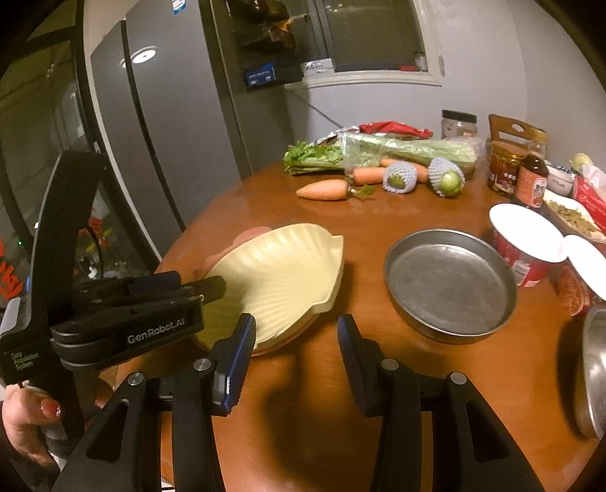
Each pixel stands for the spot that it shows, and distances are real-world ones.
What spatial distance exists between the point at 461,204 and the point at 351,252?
0.223 metres

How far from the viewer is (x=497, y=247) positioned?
181 millimetres

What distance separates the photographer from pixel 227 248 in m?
0.307

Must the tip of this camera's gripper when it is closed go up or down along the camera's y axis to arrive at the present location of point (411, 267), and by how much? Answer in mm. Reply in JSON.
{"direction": "up", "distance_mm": 29}

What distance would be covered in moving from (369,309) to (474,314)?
0.100m

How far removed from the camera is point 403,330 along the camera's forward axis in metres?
0.170

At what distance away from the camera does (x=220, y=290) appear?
0.585 feet

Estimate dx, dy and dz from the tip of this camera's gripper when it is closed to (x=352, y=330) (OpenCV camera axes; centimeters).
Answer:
(2.2, -0.6, -3.4)

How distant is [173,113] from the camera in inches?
28.79

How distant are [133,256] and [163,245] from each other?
1.147 feet

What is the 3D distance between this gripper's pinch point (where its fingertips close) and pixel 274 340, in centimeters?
2.2

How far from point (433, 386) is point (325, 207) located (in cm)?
31.5

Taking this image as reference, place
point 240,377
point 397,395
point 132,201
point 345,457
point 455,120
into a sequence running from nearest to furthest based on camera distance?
point 397,395
point 240,377
point 345,457
point 455,120
point 132,201

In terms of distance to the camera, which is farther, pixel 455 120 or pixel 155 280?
pixel 455 120

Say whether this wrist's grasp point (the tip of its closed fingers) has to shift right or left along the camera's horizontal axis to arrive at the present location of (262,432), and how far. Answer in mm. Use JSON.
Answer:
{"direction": "left", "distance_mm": 26}

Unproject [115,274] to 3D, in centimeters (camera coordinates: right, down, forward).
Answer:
(-109.9, 9.0, 108.6)

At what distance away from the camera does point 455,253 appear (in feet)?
0.712

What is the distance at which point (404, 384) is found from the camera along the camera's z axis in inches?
2.39

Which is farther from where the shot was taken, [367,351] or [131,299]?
[131,299]

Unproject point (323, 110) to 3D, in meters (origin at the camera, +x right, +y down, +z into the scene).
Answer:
(0.143, -0.874, 1.172)

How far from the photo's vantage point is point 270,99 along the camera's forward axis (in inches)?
39.87

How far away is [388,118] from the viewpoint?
1.098m

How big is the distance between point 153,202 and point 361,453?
4.629ft

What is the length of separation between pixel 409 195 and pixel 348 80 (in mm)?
1119

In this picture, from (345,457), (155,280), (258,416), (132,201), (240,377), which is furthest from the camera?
(132,201)

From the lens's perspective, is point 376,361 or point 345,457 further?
point 345,457

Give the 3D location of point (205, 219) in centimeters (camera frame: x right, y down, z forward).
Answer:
(-16.8, -7.2, 39.5)
